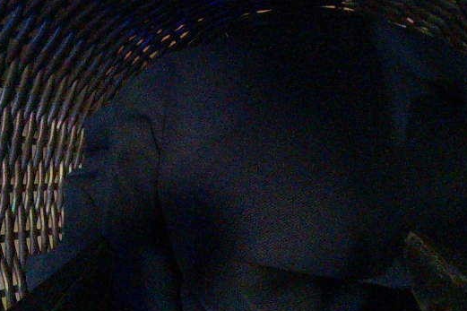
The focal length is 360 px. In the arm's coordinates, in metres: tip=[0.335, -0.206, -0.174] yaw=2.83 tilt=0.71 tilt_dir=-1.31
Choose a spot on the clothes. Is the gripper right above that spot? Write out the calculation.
Clothes: at (273, 184)
Going straight down, the gripper lands at: (275, 230)
Gap right in the picture ≈ -0.001 m
Gap up in the picture ≈ 0.016 m
Picture right, in the arm's axes = (cos(yaw), sin(yaw)) = (cos(2.83), sin(2.83)) = (-0.952, 0.307)
Picture up, in the arm's axes = (-sin(yaw), cos(yaw)) = (-0.307, -0.952)
Move = gap right × picture right + gap up × picture up = -0.001 × (-0.952, 0.307) + 0.016 × (-0.307, -0.952) = (-0.004, -0.016) m
New position = tip + move = (0.335, -0.206) + (-0.004, -0.016) = (0.331, -0.222) m
Distance to move = √((-0.004)² + (-0.016)²) = 0.016 m
Lined up (within 0.02 m)? 0.016 < 0.02, so yes
